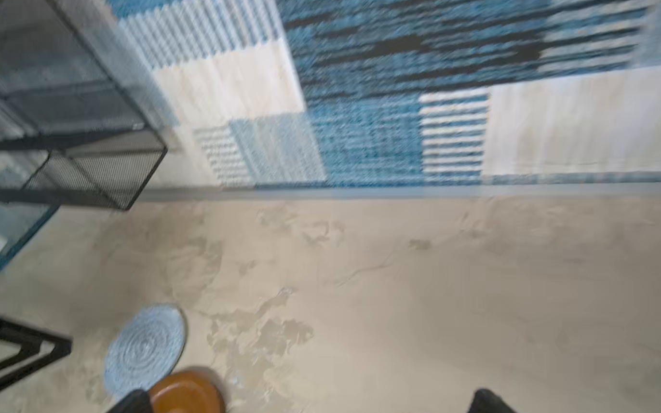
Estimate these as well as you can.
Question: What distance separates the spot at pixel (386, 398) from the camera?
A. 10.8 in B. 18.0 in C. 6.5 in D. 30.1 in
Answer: A. 10.8 in

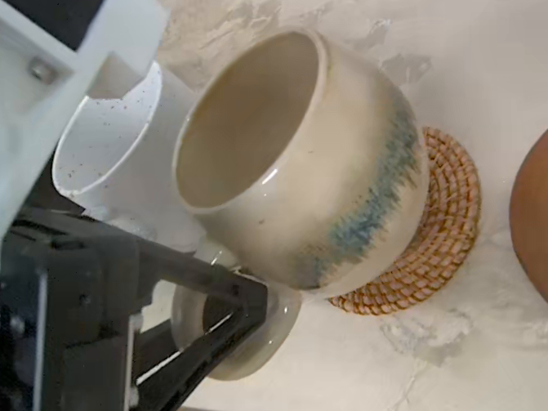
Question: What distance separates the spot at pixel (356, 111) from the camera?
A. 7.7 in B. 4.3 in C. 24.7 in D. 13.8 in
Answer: A. 7.7 in

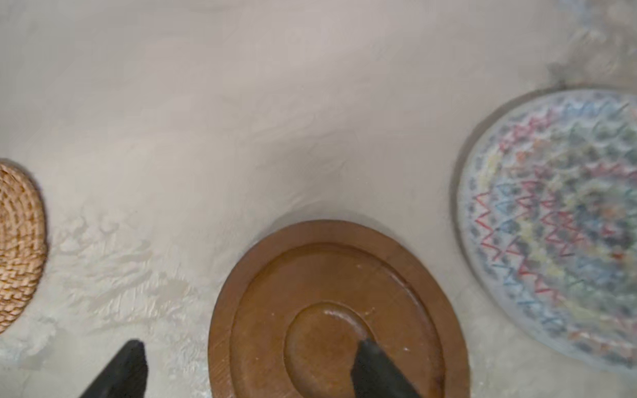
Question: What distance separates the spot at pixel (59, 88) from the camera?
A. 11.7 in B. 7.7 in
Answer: B. 7.7 in

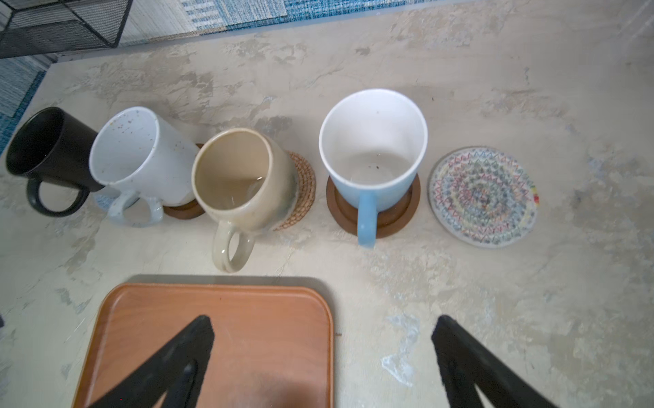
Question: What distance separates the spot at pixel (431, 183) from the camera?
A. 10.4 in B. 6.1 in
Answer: A. 10.4 in

